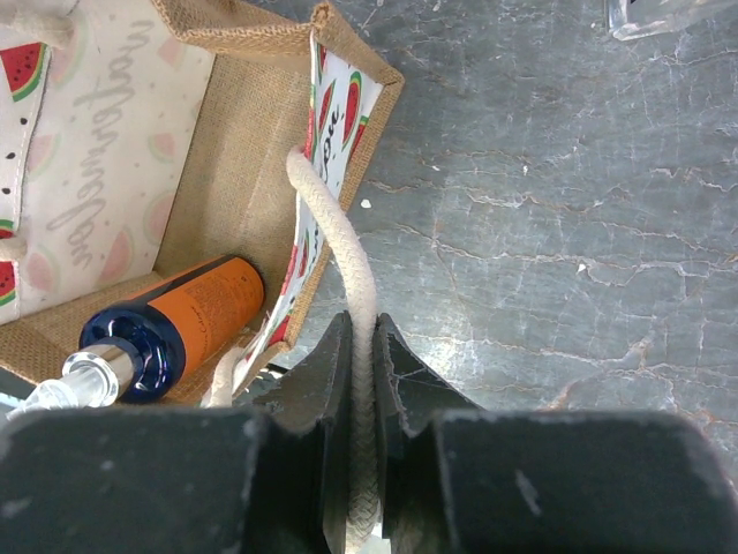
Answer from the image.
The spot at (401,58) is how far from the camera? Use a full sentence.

The camera sees the spot at (401,58) at a depth of 295 mm.

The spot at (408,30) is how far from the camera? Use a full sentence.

The camera sees the spot at (408,30) at a depth of 289 mm.

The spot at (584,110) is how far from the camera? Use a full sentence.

The camera sees the spot at (584,110) at a depth of 285 mm.

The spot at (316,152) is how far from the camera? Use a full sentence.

The camera sees the spot at (316,152) at a depth of 180 mm.

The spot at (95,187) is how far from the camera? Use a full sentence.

The camera sees the spot at (95,187) at a depth of 270 mm.

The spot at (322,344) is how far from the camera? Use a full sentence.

The camera sees the spot at (322,344) at a depth of 114 mm.

